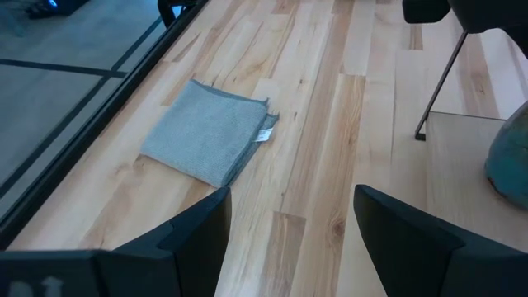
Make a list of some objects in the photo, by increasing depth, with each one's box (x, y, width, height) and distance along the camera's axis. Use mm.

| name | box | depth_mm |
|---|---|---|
| teal round pot | [485, 101, 43, 108] | 231 |
| gray folded cloth | [140, 80, 138, 107] | 391 |

